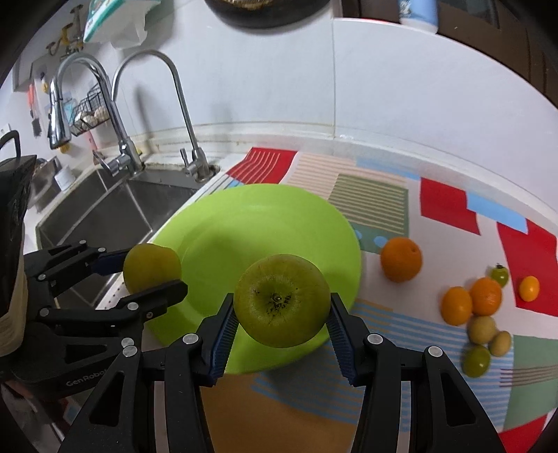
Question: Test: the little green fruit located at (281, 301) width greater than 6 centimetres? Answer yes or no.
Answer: no

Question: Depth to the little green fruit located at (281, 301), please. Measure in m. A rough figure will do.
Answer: 0.09 metres

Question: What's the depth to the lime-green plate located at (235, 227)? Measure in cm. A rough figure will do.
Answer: 24 centimetres

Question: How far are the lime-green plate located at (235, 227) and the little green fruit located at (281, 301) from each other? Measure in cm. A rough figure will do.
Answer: 16 centimetres

